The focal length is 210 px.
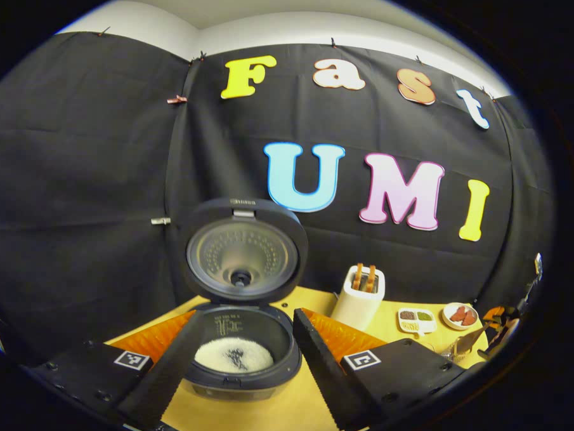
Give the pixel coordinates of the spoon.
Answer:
[468, 341]

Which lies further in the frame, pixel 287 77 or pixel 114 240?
pixel 287 77

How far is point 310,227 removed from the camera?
2.702ft

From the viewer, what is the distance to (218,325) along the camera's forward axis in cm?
37.4

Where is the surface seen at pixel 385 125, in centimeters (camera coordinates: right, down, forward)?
(44.1, -42.4, 71.5)

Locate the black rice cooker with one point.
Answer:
[249,381]

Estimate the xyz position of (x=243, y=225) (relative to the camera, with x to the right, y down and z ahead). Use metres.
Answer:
(-0.071, 0.019, 0.326)

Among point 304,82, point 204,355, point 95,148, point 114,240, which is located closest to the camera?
point 204,355

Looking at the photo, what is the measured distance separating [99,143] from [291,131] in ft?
2.682

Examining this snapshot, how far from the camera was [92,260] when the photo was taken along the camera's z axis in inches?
19.85

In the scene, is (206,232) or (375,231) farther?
(375,231)

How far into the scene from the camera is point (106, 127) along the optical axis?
0.502 meters

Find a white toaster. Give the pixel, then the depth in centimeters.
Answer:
[362,298], 49.0 centimeters

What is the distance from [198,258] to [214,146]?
2.363 feet

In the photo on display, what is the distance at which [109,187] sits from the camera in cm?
57.8

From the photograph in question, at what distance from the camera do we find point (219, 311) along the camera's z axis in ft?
1.206

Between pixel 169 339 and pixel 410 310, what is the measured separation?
830 millimetres

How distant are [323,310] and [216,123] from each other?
104.9 cm

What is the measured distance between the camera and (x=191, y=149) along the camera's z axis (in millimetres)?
910

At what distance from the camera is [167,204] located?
0.893 meters
